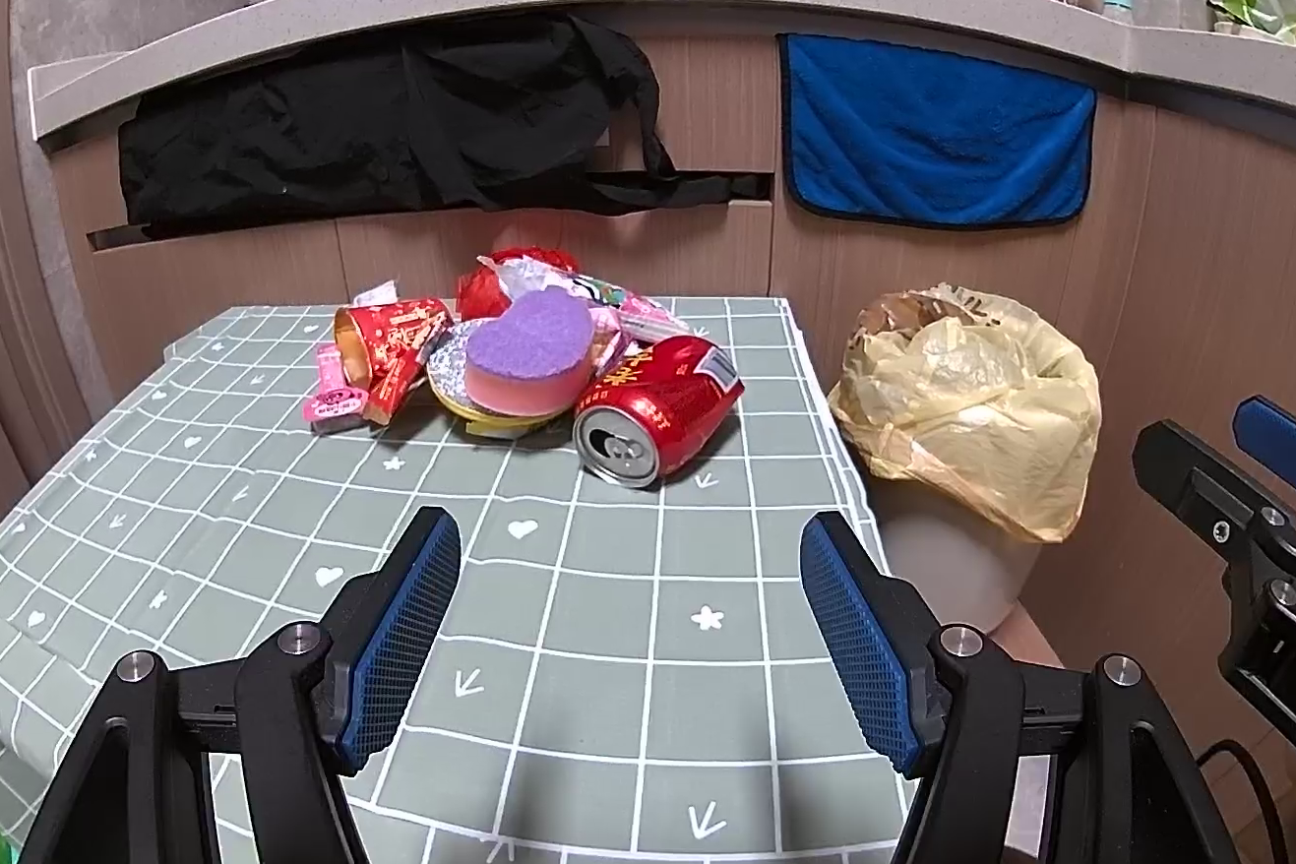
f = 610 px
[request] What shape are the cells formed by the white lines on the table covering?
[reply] The lines form square cells.
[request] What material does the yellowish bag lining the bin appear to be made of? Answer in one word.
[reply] Plastic
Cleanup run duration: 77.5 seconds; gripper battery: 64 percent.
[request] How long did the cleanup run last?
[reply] The cleanup run lasted 77.5 seconds.
[request] Looking at the red can seen at (660, 404), how wide is it? Round it.
[reply] That'd be about 11 cm.
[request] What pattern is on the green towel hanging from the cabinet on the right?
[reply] The towel is plain blue.
